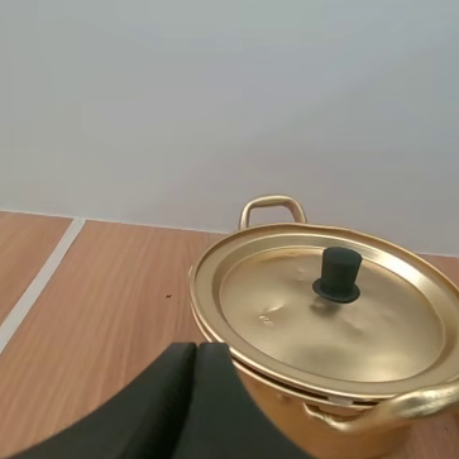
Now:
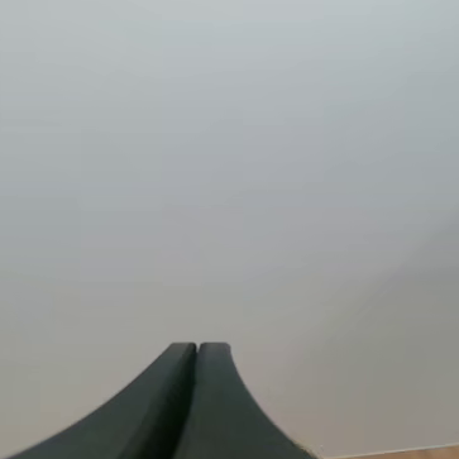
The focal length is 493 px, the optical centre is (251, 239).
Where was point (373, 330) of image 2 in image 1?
[399, 101]
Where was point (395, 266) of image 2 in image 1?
[451, 21]
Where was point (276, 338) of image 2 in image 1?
[283, 83]
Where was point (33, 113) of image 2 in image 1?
out of view
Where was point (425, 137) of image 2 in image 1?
out of view
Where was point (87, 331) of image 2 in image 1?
[52, 21]
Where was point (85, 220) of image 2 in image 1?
out of view
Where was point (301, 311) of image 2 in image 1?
[321, 55]
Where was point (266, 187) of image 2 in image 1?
out of view
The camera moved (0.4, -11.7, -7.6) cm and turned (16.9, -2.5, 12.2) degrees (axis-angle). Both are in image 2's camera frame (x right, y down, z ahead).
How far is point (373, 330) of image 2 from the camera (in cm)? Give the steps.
Same point in image 1: (399, 101)
Lens distortion: small
Corrected for the turn = (399, 101) rotated by (-16.9, 2.5, -12.2) degrees = (399, 219)
Parallax in y = 219 - 330 = -111 px
Pixels from centre = 219 - 239 = -20 px
Depth = (focal length * move down - pixels from centre * move ahead) / parallax = (493 * (-11.7) - (-20) * (-7.6)) / (-111) = (-5768.1 - 152) / (-111) = -5920.1 / (-111) = 53.3 cm
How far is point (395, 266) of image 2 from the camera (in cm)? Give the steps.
Same point in image 1: (451, 21)
Lens distortion: small
Corrected for the turn = (451, 21) rotated by (-16.9, 2.5, -12.2) degrees = (425, 140)
Parallax in y = 140 - 266 = -126 px
Pixels from centre = 140 - 239 = -99 px
Depth = (focal length * move down - pixels from centre * move ahead) / parallax = (493 * (-11.7) - (-99) * (-7.6)) / (-126) = (-5768.1 - 752.4) / (-126) = -6520.5 / (-126) = 51.8 cm
